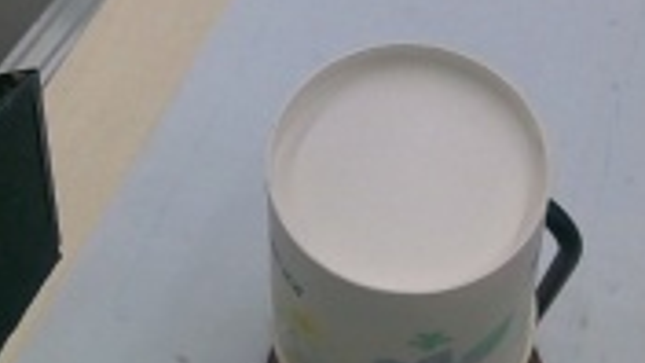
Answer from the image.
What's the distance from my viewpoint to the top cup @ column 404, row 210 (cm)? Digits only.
14.6
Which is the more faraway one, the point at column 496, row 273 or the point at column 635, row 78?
point at column 635, row 78
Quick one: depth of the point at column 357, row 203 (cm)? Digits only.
14.8
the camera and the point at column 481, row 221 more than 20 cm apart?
nope
